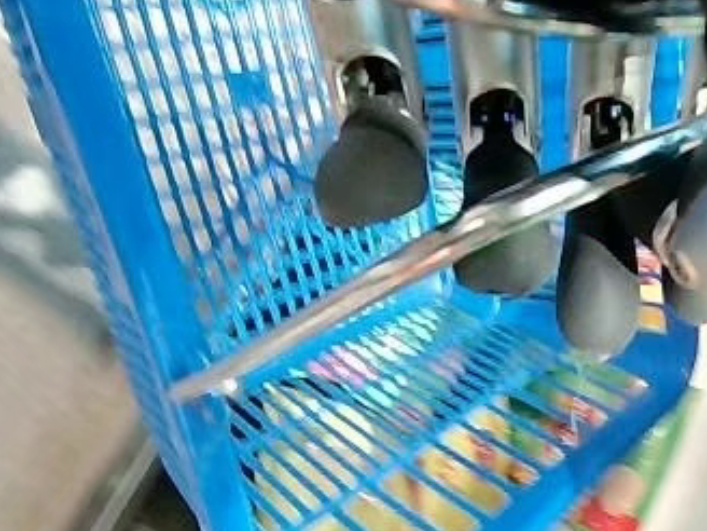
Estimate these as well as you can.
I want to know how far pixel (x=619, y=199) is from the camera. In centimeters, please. 11.5 cm.
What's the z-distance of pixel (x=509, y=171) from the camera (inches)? 4.7 in.
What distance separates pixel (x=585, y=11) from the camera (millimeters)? 94 mm.
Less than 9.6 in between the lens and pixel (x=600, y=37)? Yes.
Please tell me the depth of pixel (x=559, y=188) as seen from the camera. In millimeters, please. 100 mm.
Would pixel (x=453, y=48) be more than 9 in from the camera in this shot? No.
